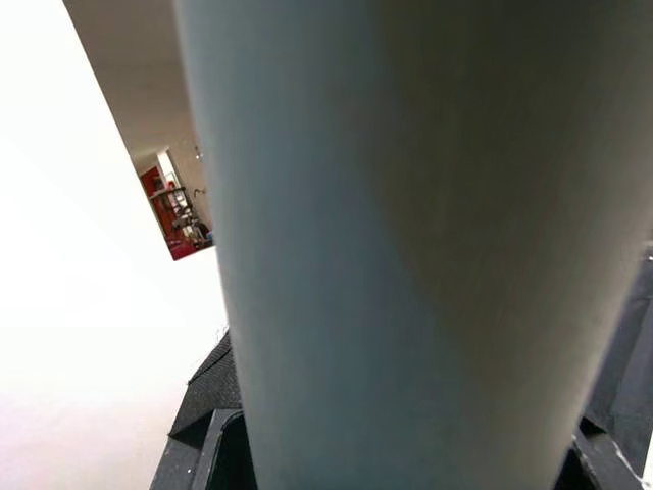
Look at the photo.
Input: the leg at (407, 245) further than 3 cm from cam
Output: yes
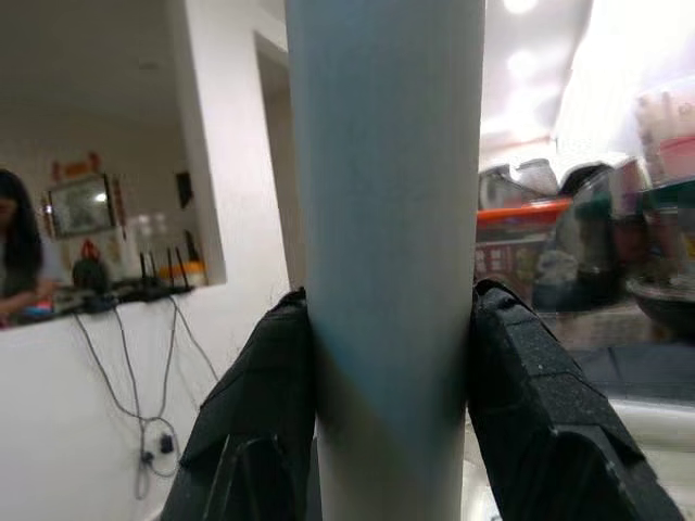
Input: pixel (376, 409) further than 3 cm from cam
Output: yes
